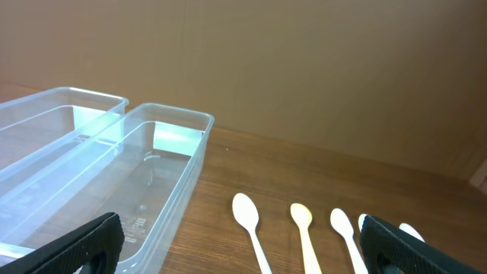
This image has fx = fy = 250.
Query: Left or right of the claw is the white spoon at (338, 219)? Tell me briefly.
Result: right
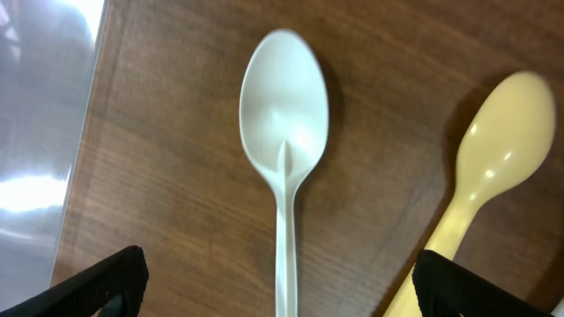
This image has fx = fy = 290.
Query: Left or right of the claw is the spoon at (506, 142)? Tell me briefly.
Result: right
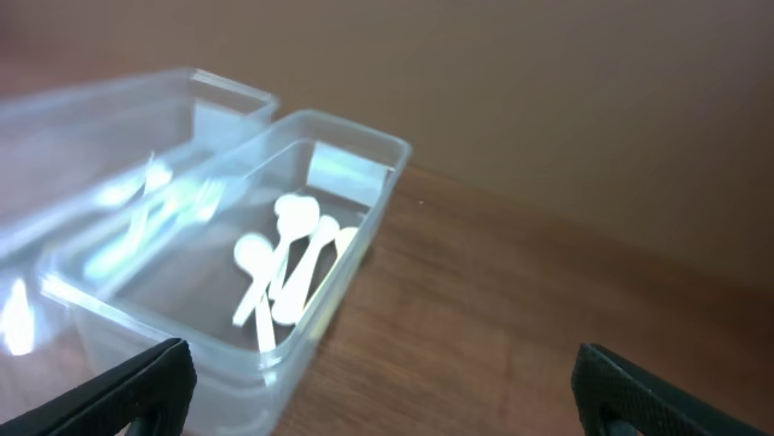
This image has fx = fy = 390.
Query: Left or right of the claw is the white spoon at (288, 304)? Tell me briefly.
Result: left
